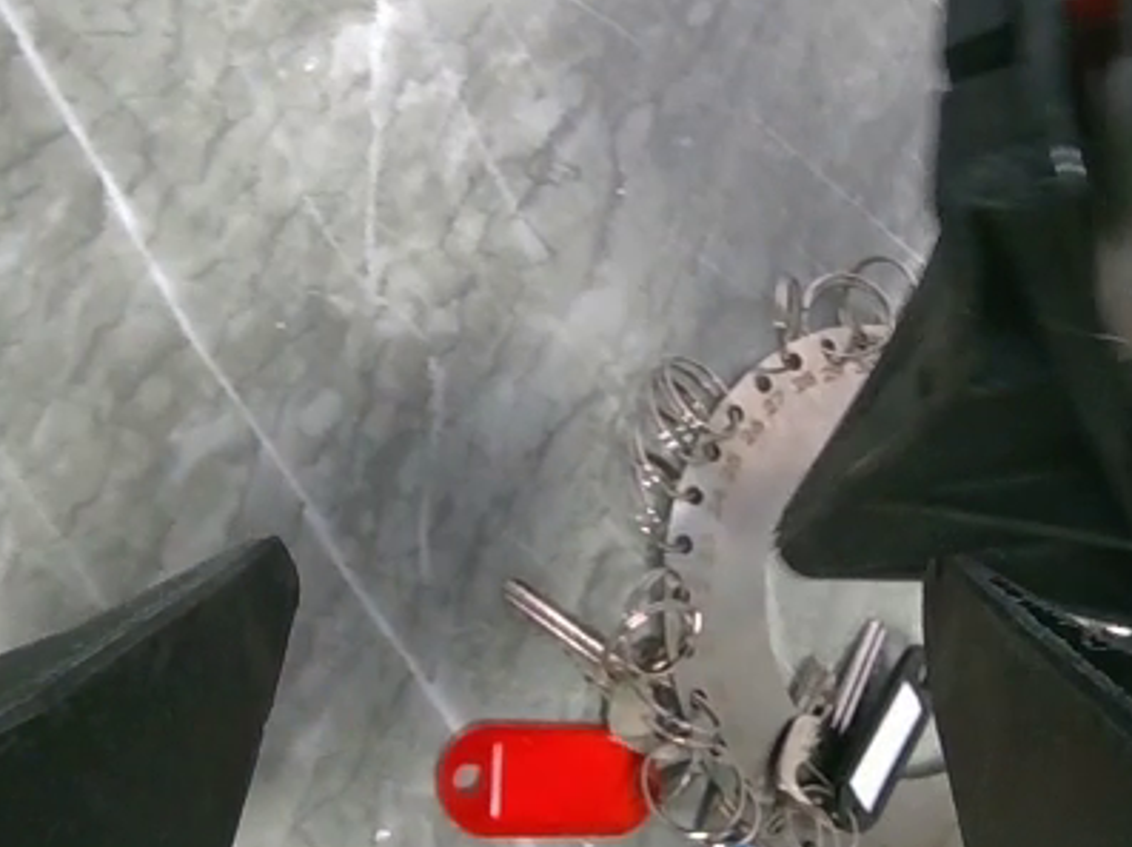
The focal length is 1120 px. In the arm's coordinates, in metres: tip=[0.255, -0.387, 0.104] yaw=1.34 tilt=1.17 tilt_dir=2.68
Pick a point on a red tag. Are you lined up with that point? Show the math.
Red tag: pixel (508, 777)
Spot straight below the gripper: (415, 616)
Offset right in the image ≈ 0.021 m
Offset up in the image ≈ -0.031 m
Image right, in the arm's axes = (cos(yaw), sin(yaw)) = (cos(1.34), sin(1.34)) = (0.229, 0.973)
Image up, in the arm's axes = (-sin(yaw), cos(yaw)) = (-0.973, 0.229)
Move = offset right · image right + offset up · image up = 0.021 · (0.229, 0.973) + (-0.031) · (-0.973, 0.229) = (0.035, 0.013) m
Target = tip + move = (0.255, -0.387) + (0.035, 0.013) = (0.290, -0.374) m
Distance to move = √(0.035² + 0.013²) = 0.037 m
Lined up (within 0.02 m)? 0.037 ≥ 0.02, so no
